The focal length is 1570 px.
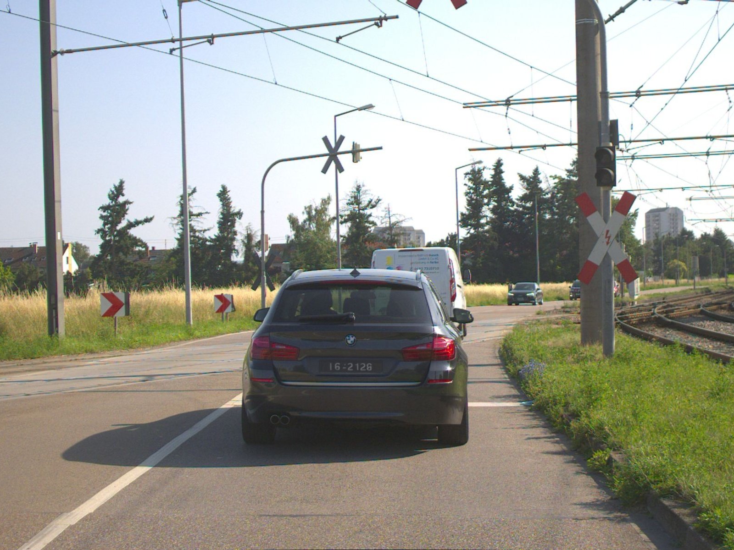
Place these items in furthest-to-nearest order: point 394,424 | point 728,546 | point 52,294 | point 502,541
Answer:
point 52,294, point 394,424, point 502,541, point 728,546

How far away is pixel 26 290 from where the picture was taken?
33.6 m

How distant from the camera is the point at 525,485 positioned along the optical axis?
1081 cm

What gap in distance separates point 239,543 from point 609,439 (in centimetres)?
421

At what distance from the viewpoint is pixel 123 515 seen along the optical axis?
9.43 meters

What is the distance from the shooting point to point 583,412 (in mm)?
14112

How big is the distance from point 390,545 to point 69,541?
1.75 meters

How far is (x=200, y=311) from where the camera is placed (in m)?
44.1

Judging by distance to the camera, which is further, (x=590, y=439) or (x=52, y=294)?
(x=52, y=294)

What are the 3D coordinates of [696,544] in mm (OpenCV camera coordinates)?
(1710, 1388, 8157)

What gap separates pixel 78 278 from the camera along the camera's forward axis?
3077 centimetres

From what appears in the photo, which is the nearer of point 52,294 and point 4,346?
point 4,346

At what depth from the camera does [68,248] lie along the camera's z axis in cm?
3069

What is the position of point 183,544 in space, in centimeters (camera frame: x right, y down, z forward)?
(-98, 144, 843)

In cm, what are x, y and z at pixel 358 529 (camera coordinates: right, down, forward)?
(-5, 144, 899)

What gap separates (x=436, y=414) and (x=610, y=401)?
249 centimetres

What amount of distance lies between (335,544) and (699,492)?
6.96 ft

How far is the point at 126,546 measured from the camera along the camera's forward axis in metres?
8.41

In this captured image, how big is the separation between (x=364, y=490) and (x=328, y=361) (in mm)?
1592

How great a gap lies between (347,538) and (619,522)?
5.57 feet

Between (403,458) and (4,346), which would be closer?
(403,458)

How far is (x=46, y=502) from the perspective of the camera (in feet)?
32.4

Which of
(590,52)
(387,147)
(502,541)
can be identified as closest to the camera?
(502,541)
